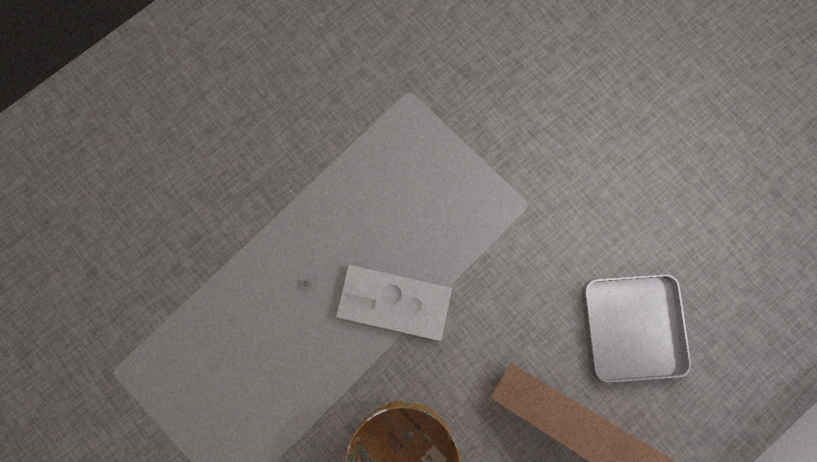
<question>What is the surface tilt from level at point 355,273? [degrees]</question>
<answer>0</answer>
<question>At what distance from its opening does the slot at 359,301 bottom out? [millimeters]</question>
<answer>5</answer>
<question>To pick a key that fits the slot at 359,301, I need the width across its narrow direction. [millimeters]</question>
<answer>13</answer>
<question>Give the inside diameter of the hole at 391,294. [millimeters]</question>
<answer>29</answer>
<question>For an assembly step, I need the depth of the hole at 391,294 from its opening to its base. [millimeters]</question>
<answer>7</answer>
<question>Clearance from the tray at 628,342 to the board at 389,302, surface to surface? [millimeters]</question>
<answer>189</answer>
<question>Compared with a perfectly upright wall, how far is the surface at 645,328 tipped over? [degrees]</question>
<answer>90</answer>
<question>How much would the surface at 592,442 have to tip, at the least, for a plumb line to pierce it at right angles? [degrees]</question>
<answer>26</answer>
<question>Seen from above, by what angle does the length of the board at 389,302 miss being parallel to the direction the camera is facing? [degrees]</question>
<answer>77</answer>
